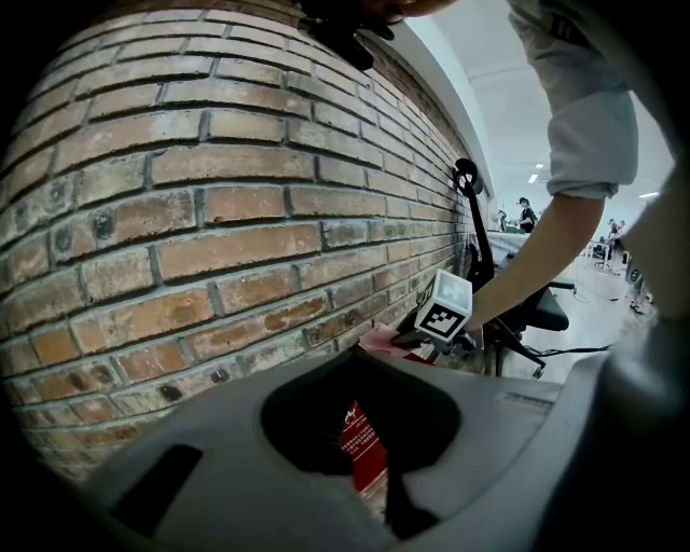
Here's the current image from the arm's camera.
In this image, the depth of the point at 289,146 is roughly 207 mm.
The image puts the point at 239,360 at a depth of 207 mm.
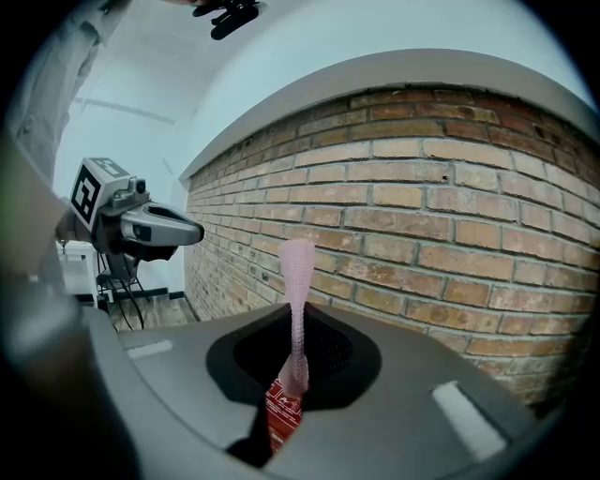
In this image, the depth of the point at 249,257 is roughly 561 mm.
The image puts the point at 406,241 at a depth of 256 mm.
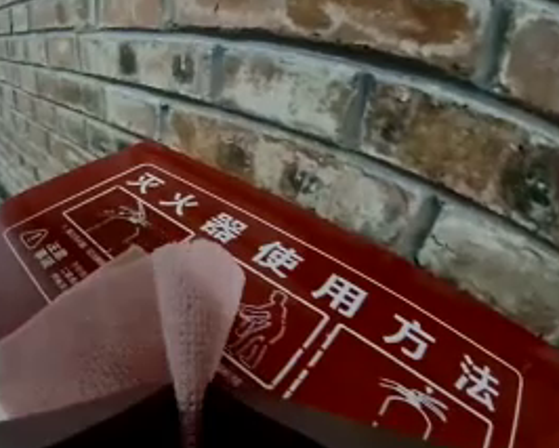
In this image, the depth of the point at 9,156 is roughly 719 mm.
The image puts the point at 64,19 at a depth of 321 mm.
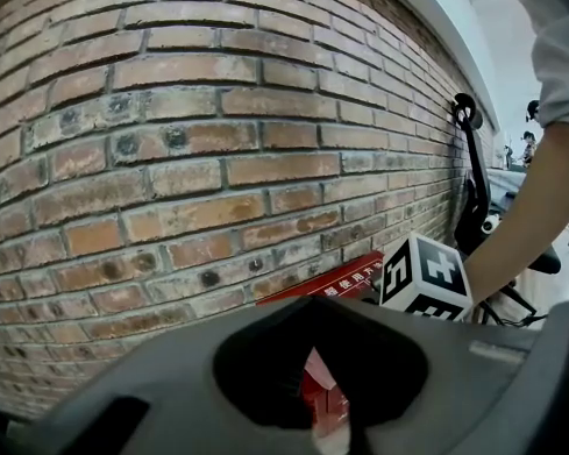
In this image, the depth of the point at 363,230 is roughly 453 mm.
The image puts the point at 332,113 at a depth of 317 mm.
